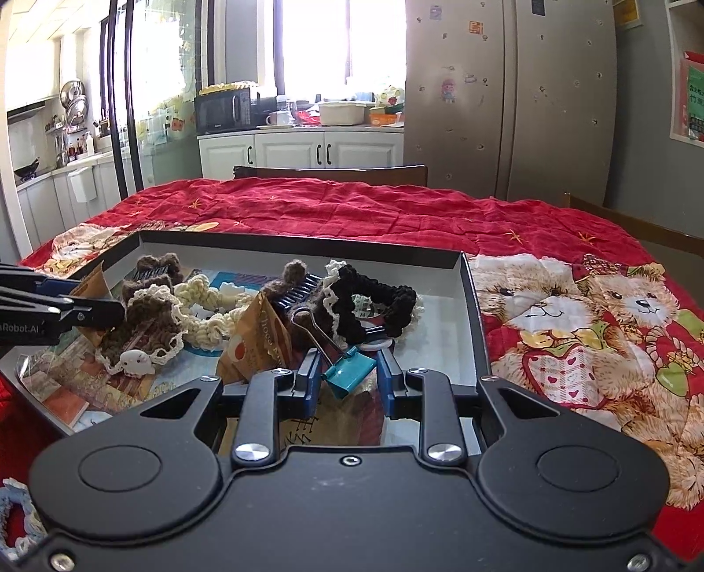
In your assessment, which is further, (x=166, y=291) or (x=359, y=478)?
(x=166, y=291)

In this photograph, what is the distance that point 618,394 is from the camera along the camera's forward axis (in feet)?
0.48

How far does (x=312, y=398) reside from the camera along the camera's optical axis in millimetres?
94

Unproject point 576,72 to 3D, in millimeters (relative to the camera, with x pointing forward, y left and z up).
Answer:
(870, -896, 811)

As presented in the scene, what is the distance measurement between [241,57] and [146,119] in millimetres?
840

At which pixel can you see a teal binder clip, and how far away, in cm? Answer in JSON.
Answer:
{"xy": [350, 372], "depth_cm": 13.5}

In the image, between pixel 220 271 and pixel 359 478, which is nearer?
pixel 359 478

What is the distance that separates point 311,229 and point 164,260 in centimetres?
18.1

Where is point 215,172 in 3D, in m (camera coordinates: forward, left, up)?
(1.952, 0.886, 0.690)

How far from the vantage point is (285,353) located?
0.513 ft

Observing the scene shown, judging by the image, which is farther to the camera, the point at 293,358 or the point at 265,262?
the point at 265,262

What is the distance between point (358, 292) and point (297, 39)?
2384 millimetres

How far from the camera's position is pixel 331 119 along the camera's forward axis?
170.4cm

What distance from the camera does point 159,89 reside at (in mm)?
1596

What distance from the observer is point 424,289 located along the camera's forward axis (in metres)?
0.25

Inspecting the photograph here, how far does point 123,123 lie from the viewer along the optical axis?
4.541ft

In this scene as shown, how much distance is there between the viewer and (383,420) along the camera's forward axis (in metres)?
0.15

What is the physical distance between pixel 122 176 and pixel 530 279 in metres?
1.99
